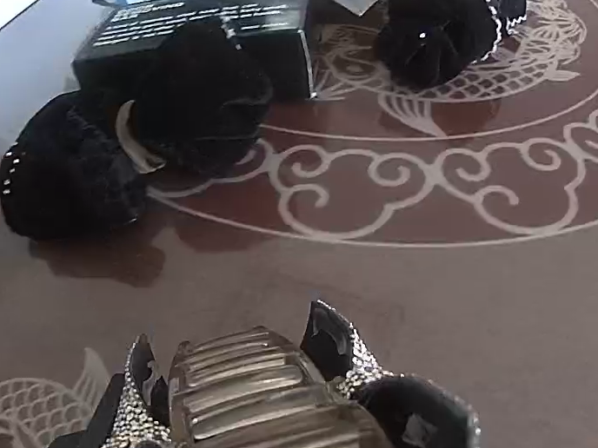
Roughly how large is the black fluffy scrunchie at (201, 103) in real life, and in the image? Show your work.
True size ≈ 5.0 cm
Edges: (170, 165), (233, 42)
Size in the image = sqrt((233 - 170)^2 + (165 - 42)^2) = 138 px
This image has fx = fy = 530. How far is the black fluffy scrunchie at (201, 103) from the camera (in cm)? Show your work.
Depth = focal length * true size / size in the image = 530 * 5.0 / 138 = 19.2 cm
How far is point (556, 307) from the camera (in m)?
0.139
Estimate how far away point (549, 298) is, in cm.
14.2
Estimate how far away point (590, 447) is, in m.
0.111
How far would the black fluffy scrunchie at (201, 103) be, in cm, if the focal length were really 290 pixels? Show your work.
Depth = focal length * true size / size in the image = 290 * 5.0 / 138 = 10.5 cm
